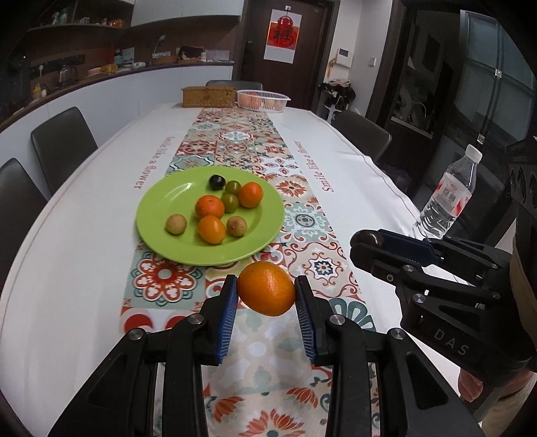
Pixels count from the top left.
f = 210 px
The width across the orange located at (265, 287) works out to 3.4 centimeters.
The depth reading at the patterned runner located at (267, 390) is 14.8 centimeters.
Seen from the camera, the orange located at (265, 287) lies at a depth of 10.6 centimeters.
